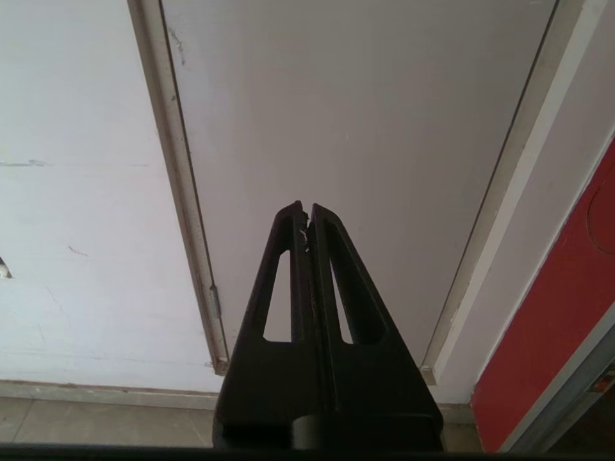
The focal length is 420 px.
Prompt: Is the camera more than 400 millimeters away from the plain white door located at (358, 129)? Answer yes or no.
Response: yes

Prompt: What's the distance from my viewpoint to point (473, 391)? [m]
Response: approximately 1.078 meters

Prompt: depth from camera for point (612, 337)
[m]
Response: approximately 0.631 meters

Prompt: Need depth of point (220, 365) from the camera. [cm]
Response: approximately 106.4 centimeters

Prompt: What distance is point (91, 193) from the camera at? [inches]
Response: approximately 27.5 inches

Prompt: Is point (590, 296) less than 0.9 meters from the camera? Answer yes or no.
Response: yes

